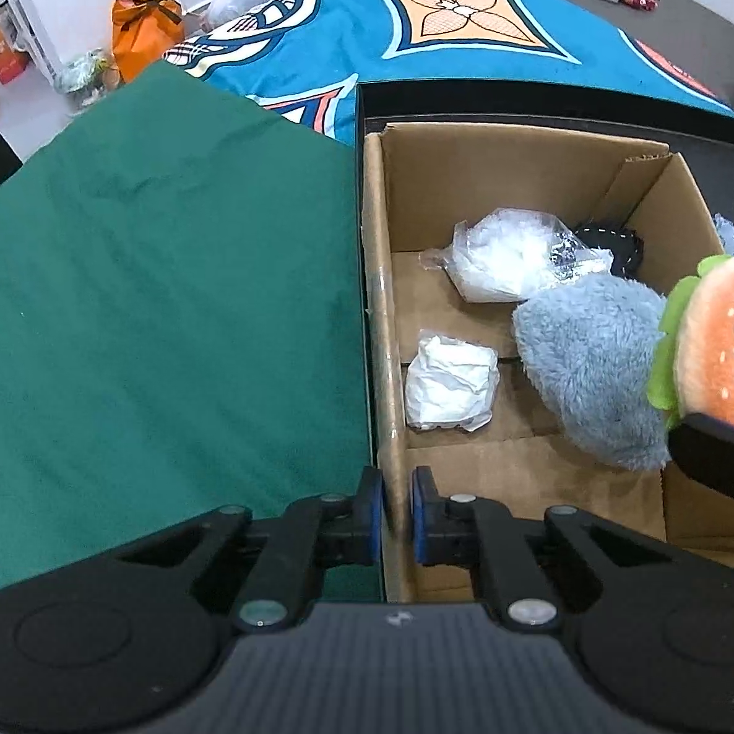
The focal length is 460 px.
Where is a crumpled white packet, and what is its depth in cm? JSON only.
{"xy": [451, 385], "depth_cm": 20.0}
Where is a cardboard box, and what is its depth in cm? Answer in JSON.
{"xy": [383, 301], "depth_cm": 14.4}
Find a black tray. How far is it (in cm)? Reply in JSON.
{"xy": [733, 165], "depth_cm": 29.9}
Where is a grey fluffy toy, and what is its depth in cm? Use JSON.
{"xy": [590, 369], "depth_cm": 16.6}
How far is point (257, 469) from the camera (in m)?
0.22
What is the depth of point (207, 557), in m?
0.07
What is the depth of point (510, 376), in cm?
22.8
